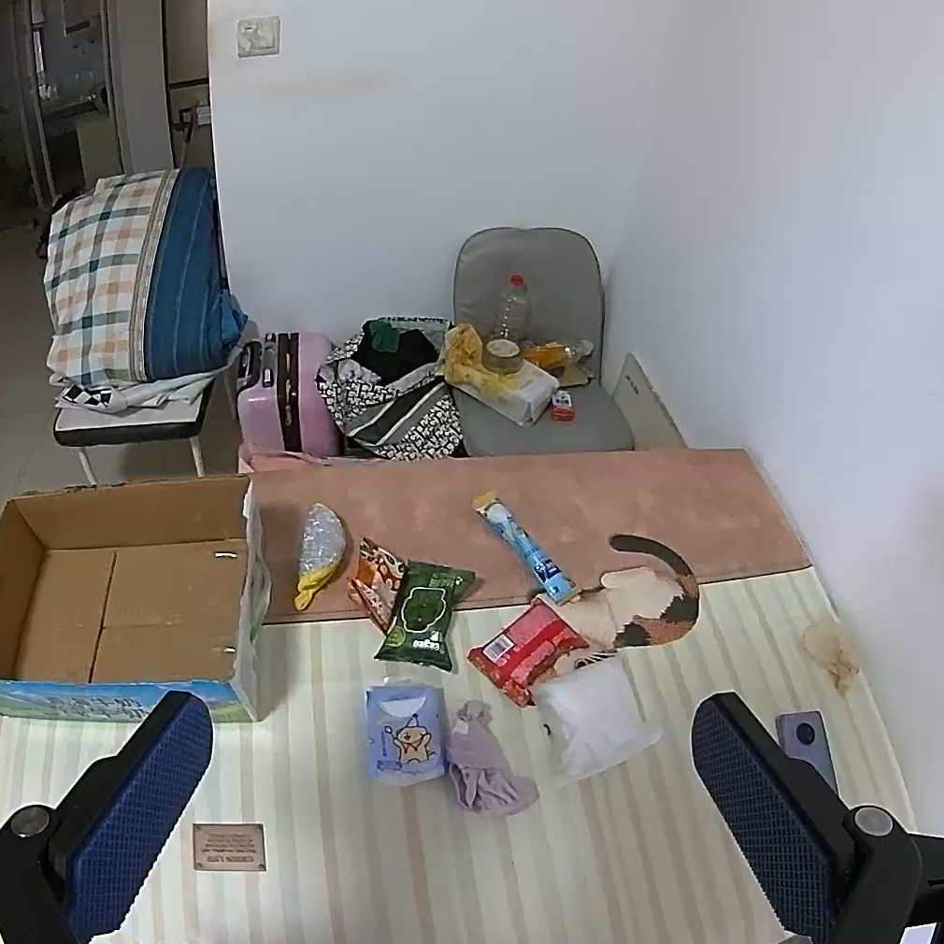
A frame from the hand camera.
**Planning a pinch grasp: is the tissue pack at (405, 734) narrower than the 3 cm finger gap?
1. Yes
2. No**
2

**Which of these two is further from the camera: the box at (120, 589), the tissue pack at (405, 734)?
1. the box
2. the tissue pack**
1

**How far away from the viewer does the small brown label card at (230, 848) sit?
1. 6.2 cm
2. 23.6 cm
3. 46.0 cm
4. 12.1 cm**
3

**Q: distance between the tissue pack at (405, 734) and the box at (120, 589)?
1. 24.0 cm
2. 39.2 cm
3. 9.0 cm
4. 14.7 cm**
2

